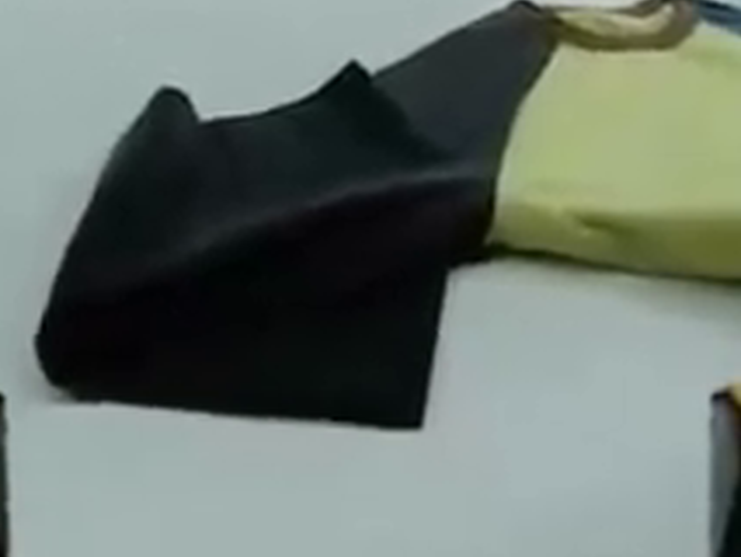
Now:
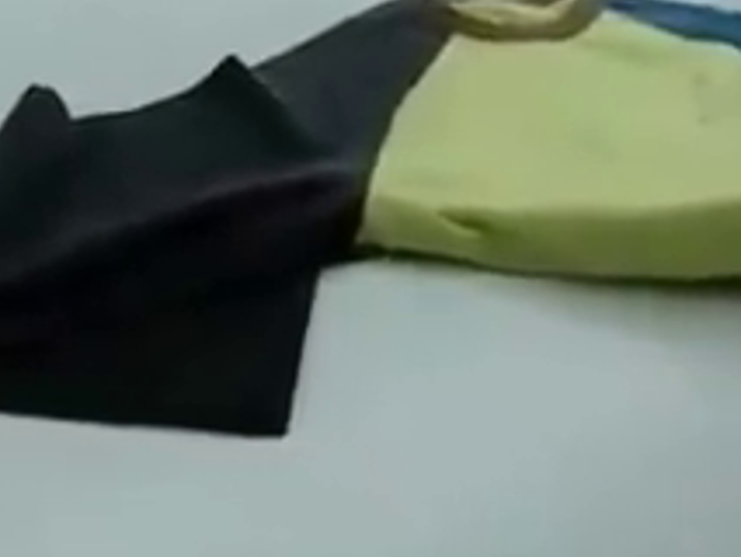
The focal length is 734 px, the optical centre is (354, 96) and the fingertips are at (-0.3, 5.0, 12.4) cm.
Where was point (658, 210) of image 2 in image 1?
out of view
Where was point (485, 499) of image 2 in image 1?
[612, 488]
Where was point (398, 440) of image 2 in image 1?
[529, 432]
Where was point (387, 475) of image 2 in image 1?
[519, 465]
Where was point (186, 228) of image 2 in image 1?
[319, 226]
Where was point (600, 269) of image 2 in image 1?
[719, 270]
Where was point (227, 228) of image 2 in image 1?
[359, 226]
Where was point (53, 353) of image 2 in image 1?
[186, 348]
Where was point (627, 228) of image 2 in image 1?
out of view
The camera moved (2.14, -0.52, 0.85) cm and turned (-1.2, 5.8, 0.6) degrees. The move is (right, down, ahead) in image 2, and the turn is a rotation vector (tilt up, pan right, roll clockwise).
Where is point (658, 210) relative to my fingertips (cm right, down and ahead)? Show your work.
Same point in image 1: out of view, so can't triangulate
Estimated depth: about 26.0 cm
Right of the camera: about 11.6 cm
Down from the camera: about 4.3 cm
Offset = (right, down, depth) - fingertips = (11.6, 4.3, 26.0) - (-0.3, 5.0, 12.4) = (11.9, -0.7, 13.6) cm
Between the fingers? no
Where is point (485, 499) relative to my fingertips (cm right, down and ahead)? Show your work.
Same point in image 1: (612, 488)
Lens distortion: too large to triangulate
Estimated depth: about 19.3 cm
Right of the camera: about 3.9 cm
Down from the camera: about 12.0 cm
Offset = (right, down, depth) - fingertips = (3.9, 12.0, 19.3) - (-0.3, 5.0, 12.4) = (4.2, 7.0, 6.9) cm
Between the fingers? no
